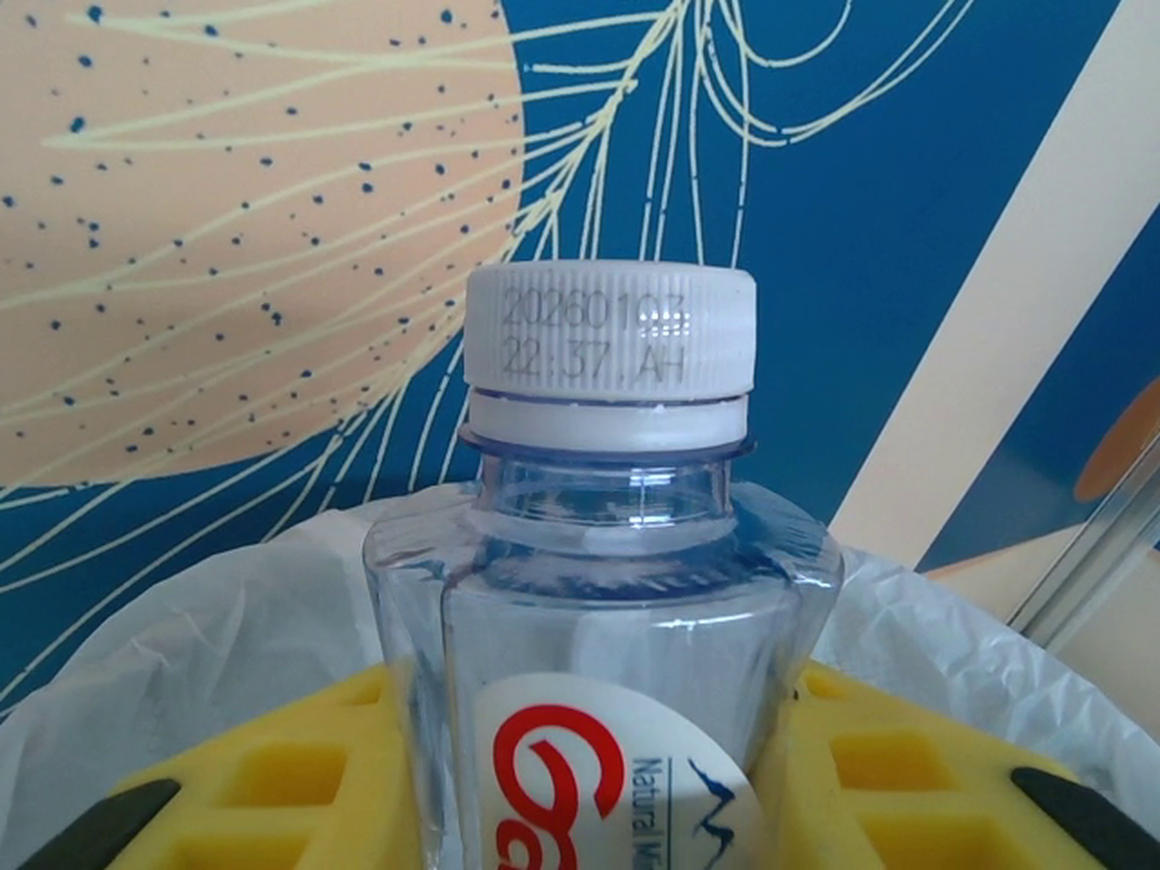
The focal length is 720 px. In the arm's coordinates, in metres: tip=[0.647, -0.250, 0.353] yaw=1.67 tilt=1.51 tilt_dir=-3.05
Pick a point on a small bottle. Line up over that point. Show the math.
Small bottle: at (602, 615)
Spot straight below the gripper: (593, 699)
Gap right in the image ≈ -0.007 m
Gap up in the image ≈ -0.017 m (as if seen from straight overhead; perspective puts the point's pixel above the landing spot)
Image right, in the arm's axes = (cos(yaw), sin(yaw)) = (cos(1.67), sin(1.67)) = (-0.099, 0.995)
Image up, in the arm's axes = (-sin(yaw), cos(yaw)) = (-0.995, -0.099)
Move = gap right × image right + gap up × image up = -0.007 × (-0.099, 0.995) + (-0.017) × (-0.995, -0.099) = (0.018, -0.005) m
Goal = tip + move = (0.647, -0.250) + (0.018, -0.005) = (0.665, -0.255) m
Length of the move = √(0.018² + (-0.005)²) = 0.019 m
Lined up to begin with (within 0.02 m)? 0.019 < 0.02, so yes
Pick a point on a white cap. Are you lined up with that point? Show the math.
White cap: at (649, 343)
Spot straight below the gripper: (593, 699)
Gap right in the image ≈ -0.006 m (as if seen from straight overhead; perspective puts the point's pixel right of the landing spot)
Gap up in the image ≈ 0.001 m
Image right, in the arm's axes = (cos(yaw), sin(yaw)) = (cos(1.67), sin(1.67)) = (-0.099, 0.995)
Image up, in the arm's axes = (-sin(yaw), cos(yaw)) = (-0.995, -0.099)
Move = gap right × image right + gap up × image up = -0.006 × (-0.099, 0.995) + 0.001 × (-0.995, -0.099) = (0.000, -0.006) m
Goal = tip + move = (0.647, -0.250) + (0.000, -0.006) = (0.647, -0.256) m
Length of the move = √(0.000² + (-0.006)²) = 0.006 m
Lined up (within 0.02 m)? 0.006 < 0.02, so yes
